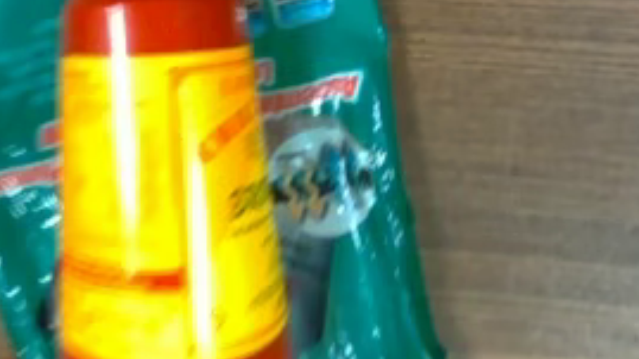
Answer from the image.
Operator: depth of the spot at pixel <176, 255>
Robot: 17.0 centimetres
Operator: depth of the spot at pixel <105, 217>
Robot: 16.7 centimetres
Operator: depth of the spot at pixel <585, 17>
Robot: 22.0 centimetres
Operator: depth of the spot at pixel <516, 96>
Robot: 22.7 centimetres
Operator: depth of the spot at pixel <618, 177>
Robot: 23.7 centimetres
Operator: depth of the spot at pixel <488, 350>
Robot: 25.5 centimetres
